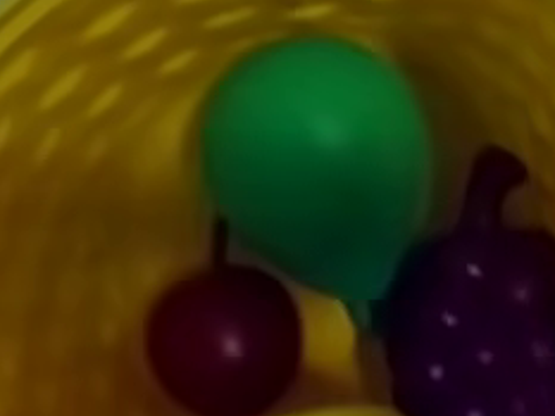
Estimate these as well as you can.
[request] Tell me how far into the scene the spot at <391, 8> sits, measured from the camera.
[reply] Approx. 26.3 cm
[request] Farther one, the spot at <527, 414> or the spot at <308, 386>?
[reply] The spot at <308, 386>
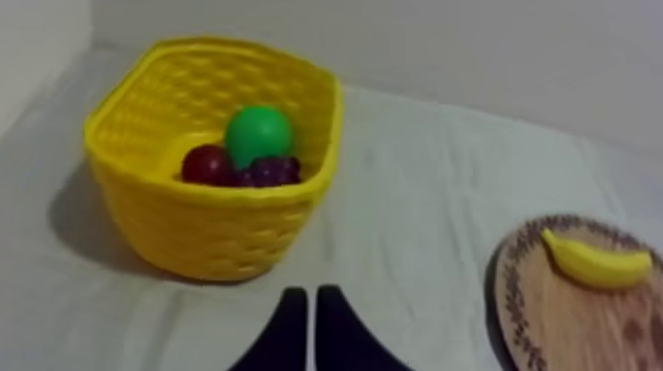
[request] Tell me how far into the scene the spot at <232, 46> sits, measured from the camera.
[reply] Approx. 46.6 cm
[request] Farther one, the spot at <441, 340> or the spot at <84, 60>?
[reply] The spot at <84, 60>
